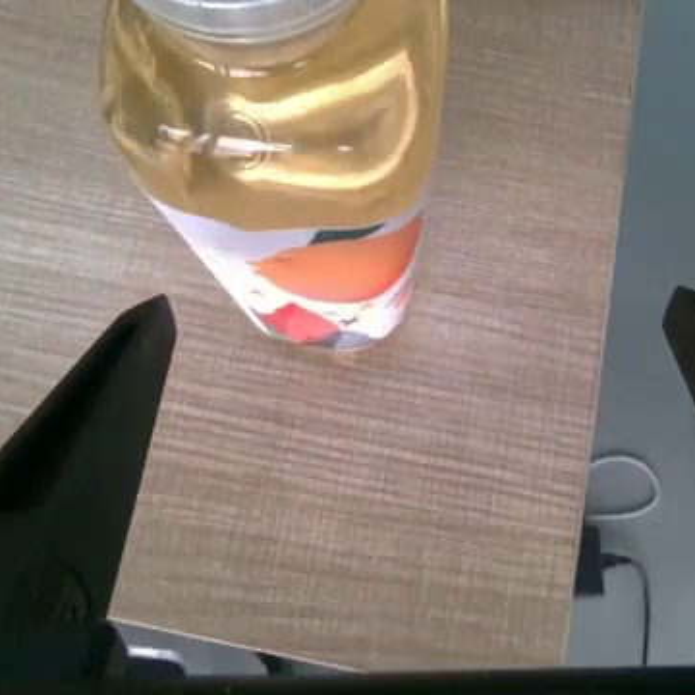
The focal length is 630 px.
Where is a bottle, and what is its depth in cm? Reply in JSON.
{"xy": [273, 95], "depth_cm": 9.1}
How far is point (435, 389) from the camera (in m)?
0.235
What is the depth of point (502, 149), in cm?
25.6
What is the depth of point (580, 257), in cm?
24.6
